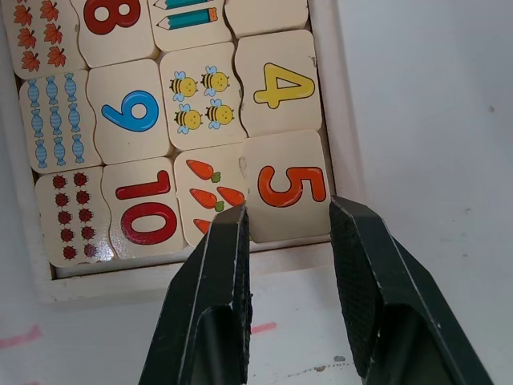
Hey, how wide's the number tile at (287, 202)?
=> About 1.0 inches
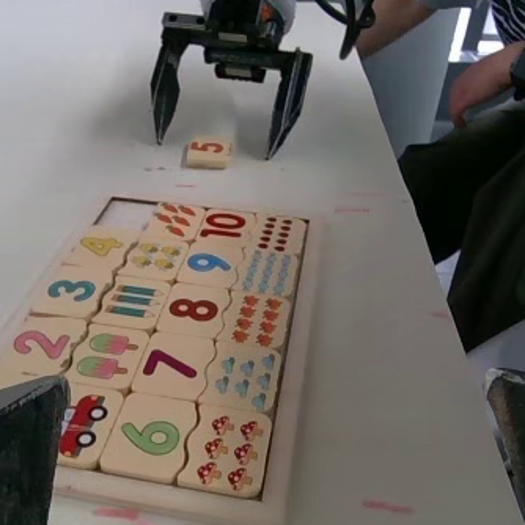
Hey, how wide's the tile at (146, 448)?
=> About 1.0 inches
